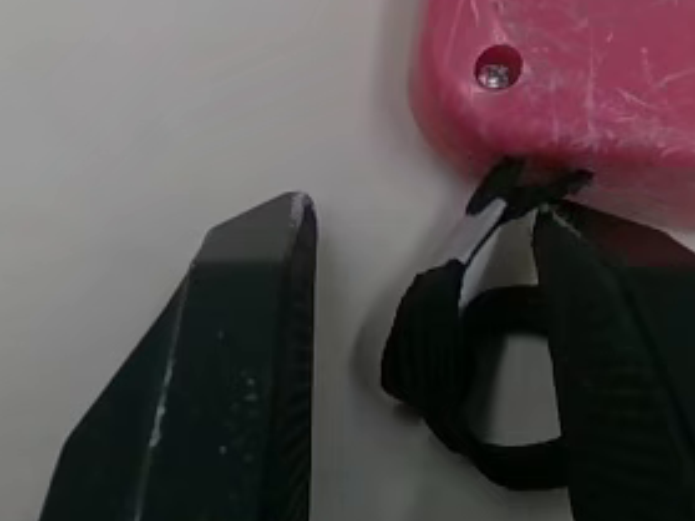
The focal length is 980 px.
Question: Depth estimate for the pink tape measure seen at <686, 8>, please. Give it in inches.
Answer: It's 4.1 in away.

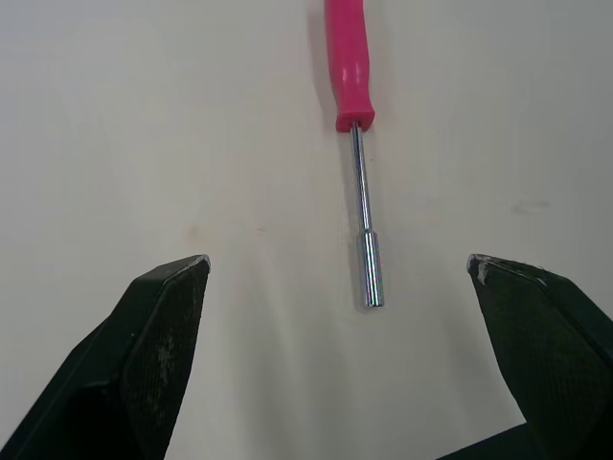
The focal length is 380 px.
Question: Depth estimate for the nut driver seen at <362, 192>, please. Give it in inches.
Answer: It's 7.1 in away.

